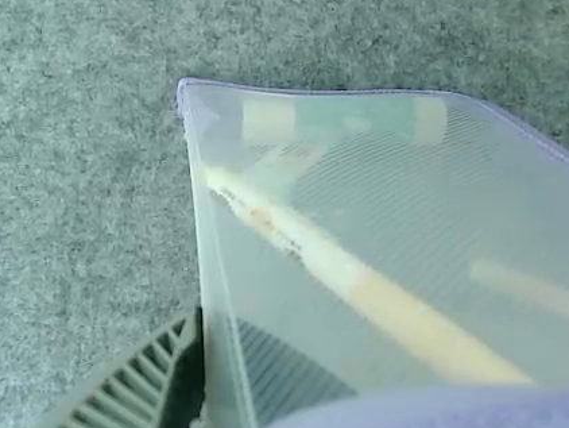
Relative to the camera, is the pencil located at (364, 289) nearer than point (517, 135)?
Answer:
Yes
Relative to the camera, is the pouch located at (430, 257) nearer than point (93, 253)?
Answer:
Yes
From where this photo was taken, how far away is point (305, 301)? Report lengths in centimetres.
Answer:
About 18.7 centimetres
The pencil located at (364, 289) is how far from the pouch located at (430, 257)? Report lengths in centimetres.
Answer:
About 3.1 centimetres
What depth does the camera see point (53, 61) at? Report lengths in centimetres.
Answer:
About 25.6 centimetres
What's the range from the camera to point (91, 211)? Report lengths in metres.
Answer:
About 0.260 metres
